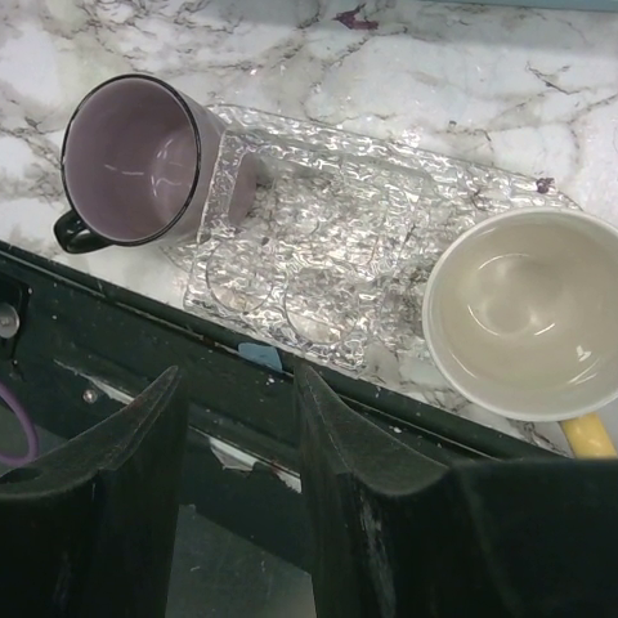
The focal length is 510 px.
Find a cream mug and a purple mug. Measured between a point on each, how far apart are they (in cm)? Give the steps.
Cream mug: pixel (541, 308), depth ≈ 27.5 cm
Purple mug: pixel (140, 148), depth ≈ 32.6 cm
Offset in the image plane ≈ 25.4 cm
Depth offset = 32.6 − 27.5 = 5.1 cm
Total distance = √(offset in the image plane² + depth offset²) = √(25.4² + 5.1²) = 25.9 cm
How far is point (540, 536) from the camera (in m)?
0.031
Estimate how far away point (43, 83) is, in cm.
39.4
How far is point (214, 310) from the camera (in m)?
0.265
